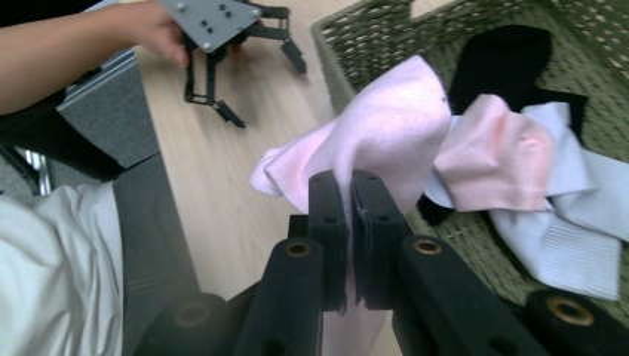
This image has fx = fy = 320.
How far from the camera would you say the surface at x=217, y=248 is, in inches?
13.8

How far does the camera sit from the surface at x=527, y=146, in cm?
25.6

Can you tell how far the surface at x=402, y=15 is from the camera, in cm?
28.1

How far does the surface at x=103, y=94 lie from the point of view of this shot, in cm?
136.8

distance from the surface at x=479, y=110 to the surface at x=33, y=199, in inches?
23.5

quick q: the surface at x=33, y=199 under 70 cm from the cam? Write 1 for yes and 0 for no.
1

